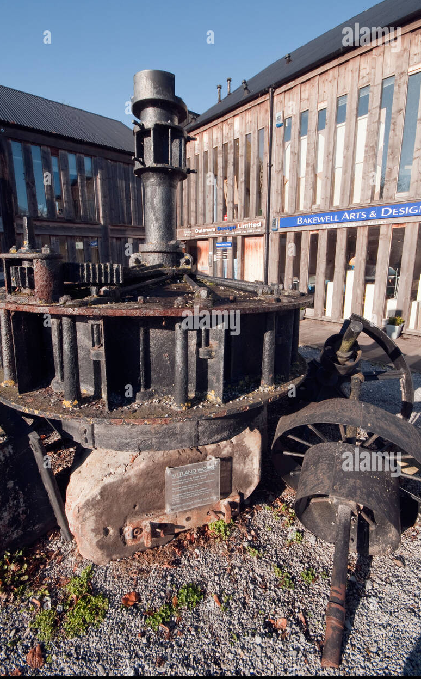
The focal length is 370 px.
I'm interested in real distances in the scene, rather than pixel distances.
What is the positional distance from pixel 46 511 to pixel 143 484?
1223 mm

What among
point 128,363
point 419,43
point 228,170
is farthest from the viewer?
point 228,170

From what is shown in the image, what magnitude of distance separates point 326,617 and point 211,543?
1.36 meters

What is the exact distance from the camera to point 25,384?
13.5 ft

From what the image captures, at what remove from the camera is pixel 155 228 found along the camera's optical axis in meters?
5.22

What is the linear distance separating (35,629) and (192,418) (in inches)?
85.6

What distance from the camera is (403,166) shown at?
39.9 feet

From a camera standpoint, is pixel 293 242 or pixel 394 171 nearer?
pixel 394 171

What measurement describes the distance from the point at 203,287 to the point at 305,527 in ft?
9.86

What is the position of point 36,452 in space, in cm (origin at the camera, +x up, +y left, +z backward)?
(-116, 179, -374)

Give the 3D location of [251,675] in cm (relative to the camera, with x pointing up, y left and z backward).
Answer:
(-253, -31, -272)

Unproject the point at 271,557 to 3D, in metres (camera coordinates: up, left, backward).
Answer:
(-2.26, -0.63, -3.76)

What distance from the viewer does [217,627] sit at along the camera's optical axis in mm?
3057

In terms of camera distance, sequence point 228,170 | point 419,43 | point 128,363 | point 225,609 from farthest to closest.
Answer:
point 228,170 > point 419,43 > point 128,363 > point 225,609

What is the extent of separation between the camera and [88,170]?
76.8 feet

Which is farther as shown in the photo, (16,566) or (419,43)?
(419,43)

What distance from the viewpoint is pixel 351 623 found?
310cm

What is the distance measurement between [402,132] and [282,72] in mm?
7872

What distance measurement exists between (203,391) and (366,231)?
11733 mm

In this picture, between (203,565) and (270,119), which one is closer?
(203,565)

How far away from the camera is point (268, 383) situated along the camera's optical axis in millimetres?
4236

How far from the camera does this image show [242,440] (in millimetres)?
4158
